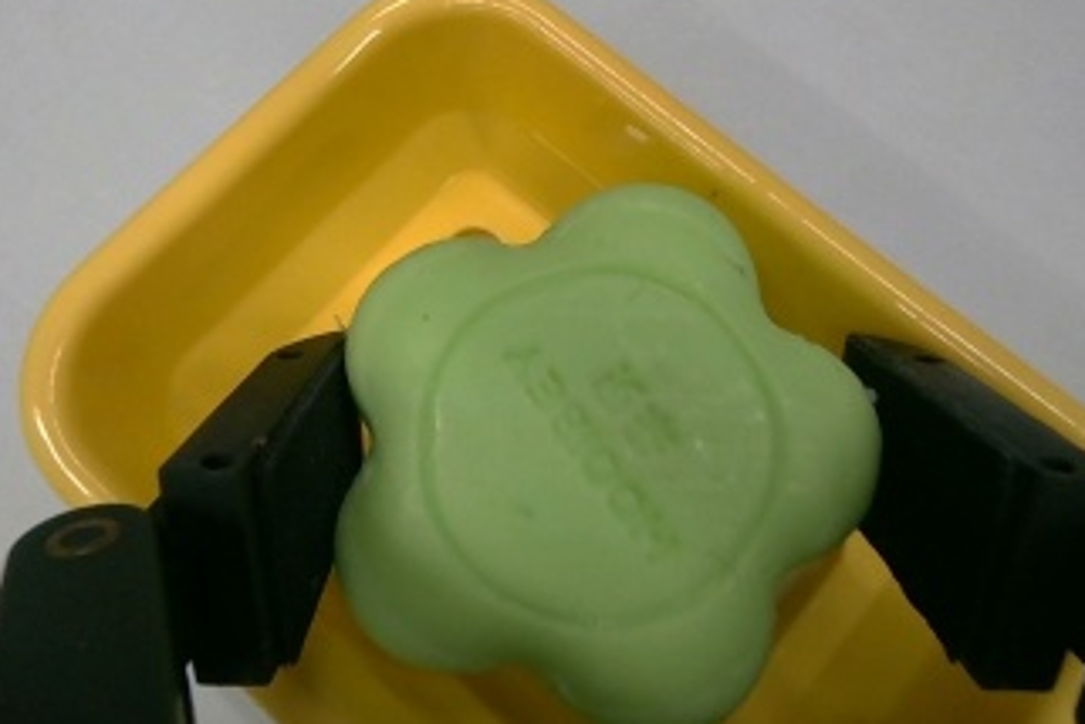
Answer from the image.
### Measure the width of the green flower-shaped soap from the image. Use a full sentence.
Edge to edge, the green flower-shaped soap spans 53 mm.

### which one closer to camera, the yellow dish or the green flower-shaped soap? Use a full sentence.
Between the yellow dish and the green flower-shaped soap, the one closer to the camera is the green flower-shaped soap.

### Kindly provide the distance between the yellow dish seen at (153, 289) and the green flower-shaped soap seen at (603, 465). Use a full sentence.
Between the yellow dish and the green flower-shaped soap, the distance is 69 mm.

